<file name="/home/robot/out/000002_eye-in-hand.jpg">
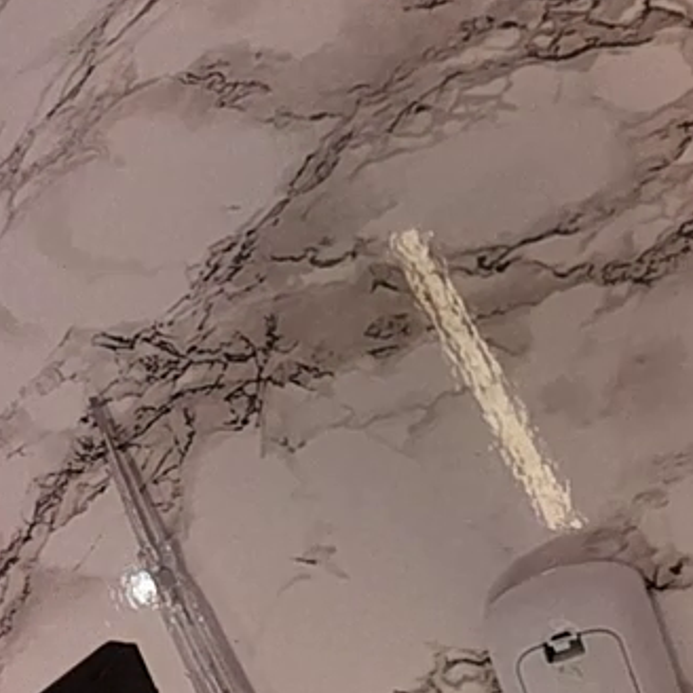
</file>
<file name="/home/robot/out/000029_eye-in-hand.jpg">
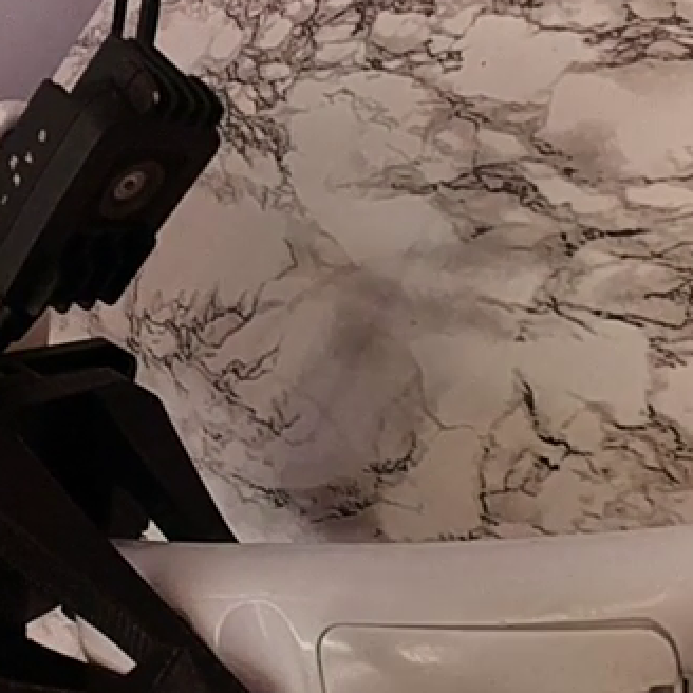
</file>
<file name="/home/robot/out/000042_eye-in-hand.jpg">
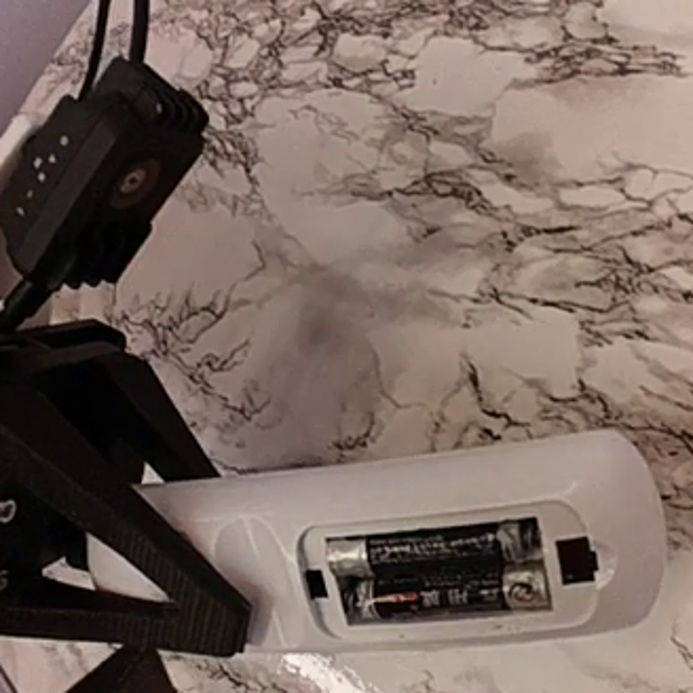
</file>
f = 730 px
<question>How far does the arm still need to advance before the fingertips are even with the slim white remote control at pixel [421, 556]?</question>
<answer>0.044 metres.</answer>
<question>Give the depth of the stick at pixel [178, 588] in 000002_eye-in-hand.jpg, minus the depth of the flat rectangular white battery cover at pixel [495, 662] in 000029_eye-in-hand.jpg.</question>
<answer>0.115 metres.</answer>
